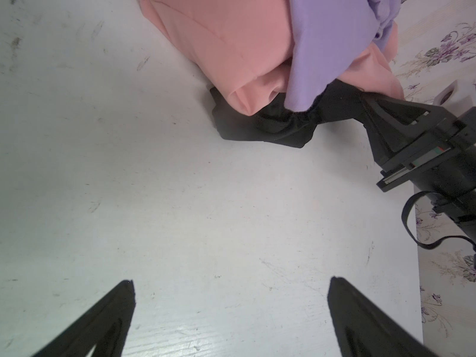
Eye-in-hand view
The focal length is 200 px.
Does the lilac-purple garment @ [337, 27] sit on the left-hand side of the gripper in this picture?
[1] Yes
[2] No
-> 2
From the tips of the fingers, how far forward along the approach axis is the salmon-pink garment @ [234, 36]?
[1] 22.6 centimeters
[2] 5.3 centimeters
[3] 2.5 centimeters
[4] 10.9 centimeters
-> 4
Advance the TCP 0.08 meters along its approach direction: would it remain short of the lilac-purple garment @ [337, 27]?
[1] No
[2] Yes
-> 2
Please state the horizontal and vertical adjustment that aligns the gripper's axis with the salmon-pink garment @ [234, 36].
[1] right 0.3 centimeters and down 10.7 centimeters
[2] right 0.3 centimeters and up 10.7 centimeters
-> 2
